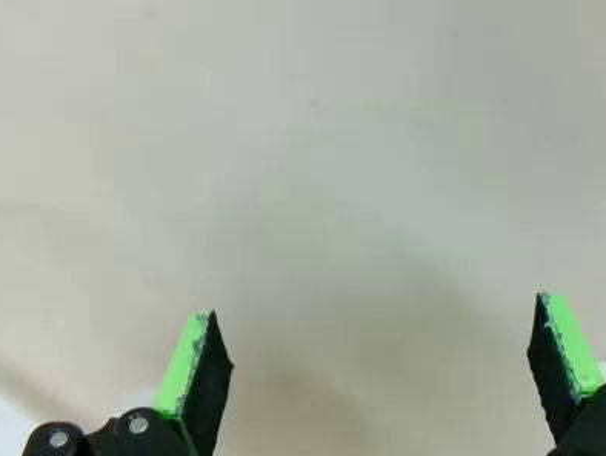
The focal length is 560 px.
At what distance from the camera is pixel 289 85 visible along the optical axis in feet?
0.819

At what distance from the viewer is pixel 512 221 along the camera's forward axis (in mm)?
251

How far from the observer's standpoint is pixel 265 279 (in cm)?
24.6

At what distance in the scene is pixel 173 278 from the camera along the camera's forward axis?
24.5 cm

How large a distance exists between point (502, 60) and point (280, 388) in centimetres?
18.8

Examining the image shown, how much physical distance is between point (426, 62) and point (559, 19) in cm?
8.0

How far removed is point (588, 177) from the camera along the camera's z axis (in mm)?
253

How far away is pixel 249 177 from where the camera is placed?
248mm

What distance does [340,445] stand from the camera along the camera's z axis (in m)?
0.245

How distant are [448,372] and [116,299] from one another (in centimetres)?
15.5

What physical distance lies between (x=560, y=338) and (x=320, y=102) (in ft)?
0.532

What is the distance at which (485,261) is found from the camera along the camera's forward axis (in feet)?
0.819

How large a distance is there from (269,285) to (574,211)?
151 millimetres

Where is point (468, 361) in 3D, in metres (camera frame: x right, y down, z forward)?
(0.076, 0.063, 0.248)

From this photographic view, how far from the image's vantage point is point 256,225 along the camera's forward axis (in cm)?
24.7

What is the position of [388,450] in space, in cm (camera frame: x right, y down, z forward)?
(3.8, 10.4, 24.6)

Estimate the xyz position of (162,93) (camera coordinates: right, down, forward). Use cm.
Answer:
(-6.6, -6.1, 24.8)

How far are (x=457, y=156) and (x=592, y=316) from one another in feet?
0.350
